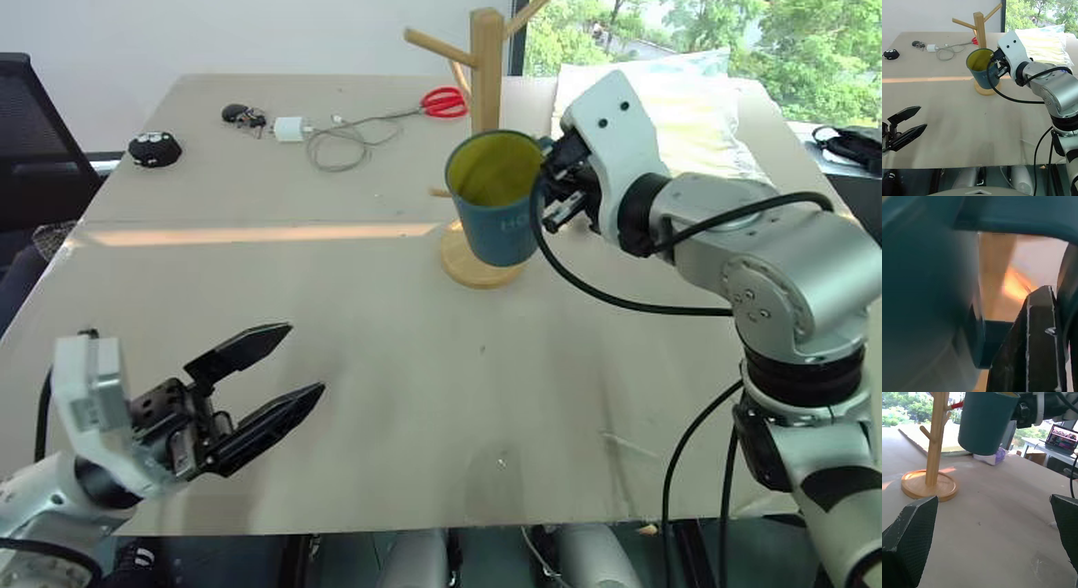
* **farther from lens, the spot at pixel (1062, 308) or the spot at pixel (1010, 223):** the spot at pixel (1062, 308)
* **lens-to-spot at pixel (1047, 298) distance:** 0.081 m
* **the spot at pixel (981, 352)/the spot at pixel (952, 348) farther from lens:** the spot at pixel (981, 352)
